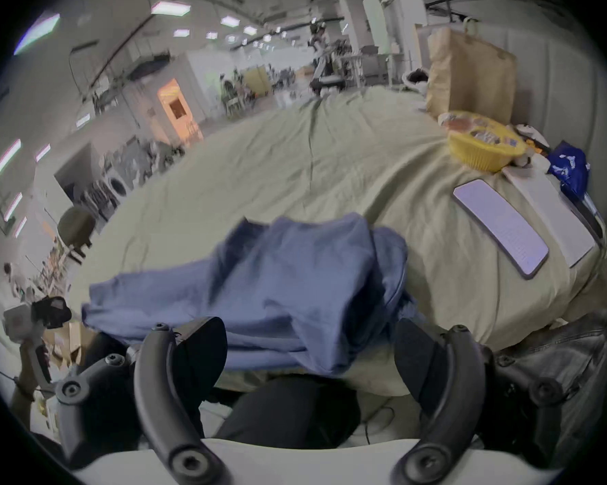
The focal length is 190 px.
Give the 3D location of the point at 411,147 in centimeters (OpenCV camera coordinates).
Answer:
(20.9, -18.4, 30.8)

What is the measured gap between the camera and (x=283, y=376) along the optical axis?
11.3 cm

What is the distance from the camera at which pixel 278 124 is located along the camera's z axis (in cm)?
62.6

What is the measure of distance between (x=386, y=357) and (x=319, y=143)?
42.9 centimetres

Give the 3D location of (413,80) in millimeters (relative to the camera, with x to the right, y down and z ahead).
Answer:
(481, -711, 559)

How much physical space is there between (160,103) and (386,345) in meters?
8.584

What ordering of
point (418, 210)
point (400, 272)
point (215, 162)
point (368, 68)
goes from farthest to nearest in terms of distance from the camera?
point (368, 68)
point (215, 162)
point (418, 210)
point (400, 272)

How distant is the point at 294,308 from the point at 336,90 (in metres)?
3.693

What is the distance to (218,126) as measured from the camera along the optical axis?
4.406 meters

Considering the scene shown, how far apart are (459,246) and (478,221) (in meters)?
0.055

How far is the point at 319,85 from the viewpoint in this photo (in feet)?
9.709

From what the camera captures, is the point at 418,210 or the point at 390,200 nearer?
the point at 418,210

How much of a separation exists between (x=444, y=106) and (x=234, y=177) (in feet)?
1.747

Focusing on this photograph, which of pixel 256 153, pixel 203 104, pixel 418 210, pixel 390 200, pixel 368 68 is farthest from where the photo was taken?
pixel 203 104

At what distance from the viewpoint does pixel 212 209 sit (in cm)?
36.2

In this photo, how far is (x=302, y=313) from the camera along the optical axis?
10.2 centimetres

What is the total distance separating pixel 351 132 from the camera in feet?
1.347

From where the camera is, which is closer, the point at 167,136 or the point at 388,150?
the point at 388,150

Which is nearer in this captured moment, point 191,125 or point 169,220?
point 169,220

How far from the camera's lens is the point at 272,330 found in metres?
0.112

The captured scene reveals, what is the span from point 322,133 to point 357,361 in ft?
1.615

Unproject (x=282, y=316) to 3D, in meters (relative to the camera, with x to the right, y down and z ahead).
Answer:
(-0.012, 0.044, 0.109)

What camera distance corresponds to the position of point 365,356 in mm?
139
